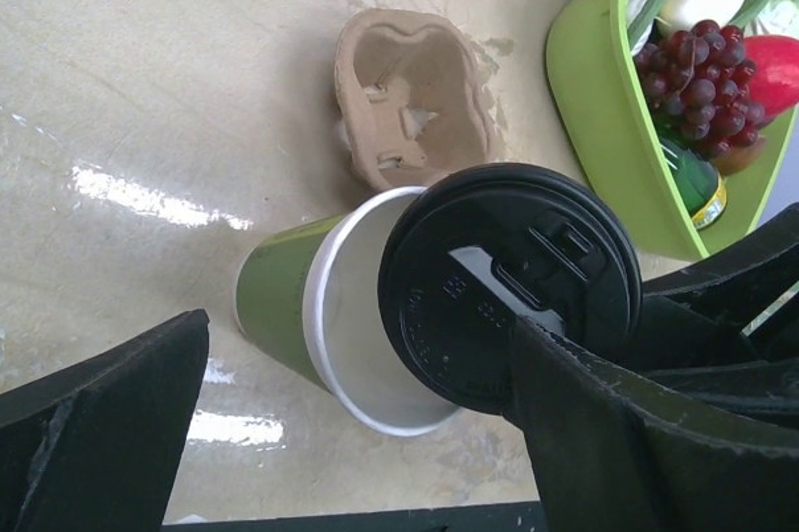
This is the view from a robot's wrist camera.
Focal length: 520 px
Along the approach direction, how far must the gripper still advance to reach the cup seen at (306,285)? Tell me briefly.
About 2.0 centimetres, forward only.
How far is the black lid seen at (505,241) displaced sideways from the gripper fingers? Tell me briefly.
For the black lid: 4.6 centimetres to the right.
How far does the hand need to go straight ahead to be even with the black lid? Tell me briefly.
It's 2.6 centimetres.
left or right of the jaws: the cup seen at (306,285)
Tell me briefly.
My answer: left.
